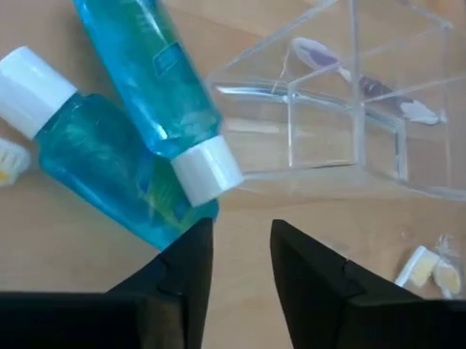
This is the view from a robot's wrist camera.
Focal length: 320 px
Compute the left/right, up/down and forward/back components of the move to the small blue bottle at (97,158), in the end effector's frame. 4.9 cm to the left, 2.5 cm up, 0.6 cm forward
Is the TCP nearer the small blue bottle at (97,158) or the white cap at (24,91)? small blue bottle
